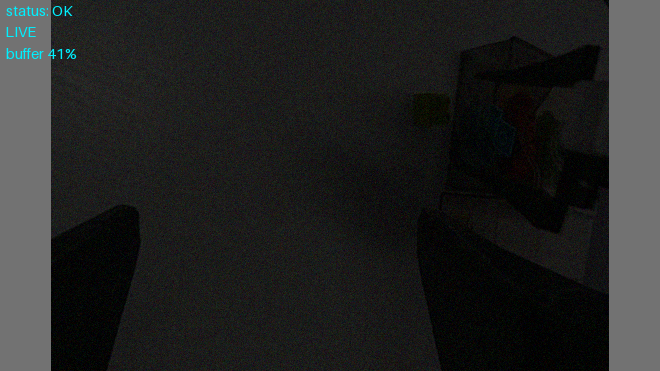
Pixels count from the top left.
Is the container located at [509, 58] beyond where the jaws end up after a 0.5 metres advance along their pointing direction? No
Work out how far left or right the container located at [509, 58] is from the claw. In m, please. right by 0.215
